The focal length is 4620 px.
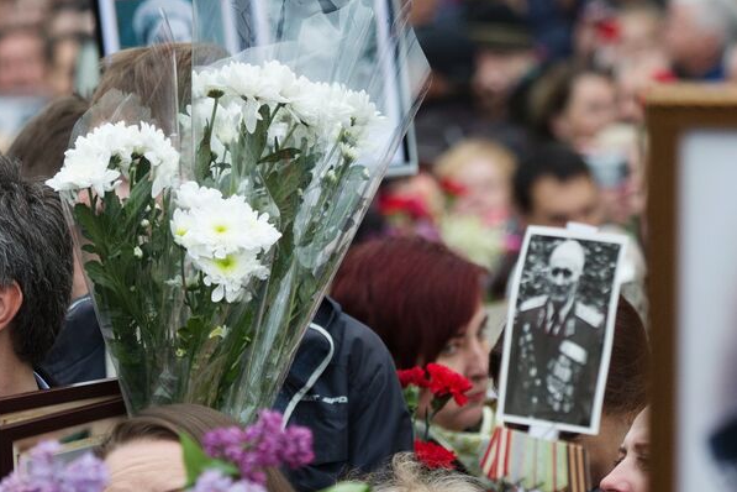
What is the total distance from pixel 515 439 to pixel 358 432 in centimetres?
53

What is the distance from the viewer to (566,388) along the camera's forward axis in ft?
29.0

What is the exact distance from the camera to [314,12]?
844cm

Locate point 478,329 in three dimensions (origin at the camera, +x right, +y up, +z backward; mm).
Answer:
(274, -208, -11518)

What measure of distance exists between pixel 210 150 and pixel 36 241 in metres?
1.16

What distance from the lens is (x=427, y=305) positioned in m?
11.0

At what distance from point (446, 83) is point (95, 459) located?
1340cm

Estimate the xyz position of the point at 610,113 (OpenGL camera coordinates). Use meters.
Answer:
(0.99, 0.54, -18.87)

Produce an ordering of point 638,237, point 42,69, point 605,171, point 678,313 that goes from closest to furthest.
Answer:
1. point 678,313
2. point 638,237
3. point 605,171
4. point 42,69

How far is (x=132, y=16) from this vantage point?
1244 cm

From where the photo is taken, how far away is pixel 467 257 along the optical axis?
39.6ft

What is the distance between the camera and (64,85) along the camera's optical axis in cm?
1948

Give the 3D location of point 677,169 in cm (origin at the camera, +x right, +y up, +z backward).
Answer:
(33, 8, -496)

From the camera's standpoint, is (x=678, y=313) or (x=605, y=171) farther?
(x=605, y=171)

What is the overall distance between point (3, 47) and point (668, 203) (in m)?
16.9

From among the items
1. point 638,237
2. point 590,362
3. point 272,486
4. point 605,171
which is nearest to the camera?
point 272,486

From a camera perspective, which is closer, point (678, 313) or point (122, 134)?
point (678, 313)

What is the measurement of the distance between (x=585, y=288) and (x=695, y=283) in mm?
4020

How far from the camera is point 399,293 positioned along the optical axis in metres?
11.1

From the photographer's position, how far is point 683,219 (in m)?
4.97

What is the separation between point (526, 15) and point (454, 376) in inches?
578

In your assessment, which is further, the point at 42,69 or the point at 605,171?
the point at 42,69

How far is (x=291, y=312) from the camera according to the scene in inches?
321
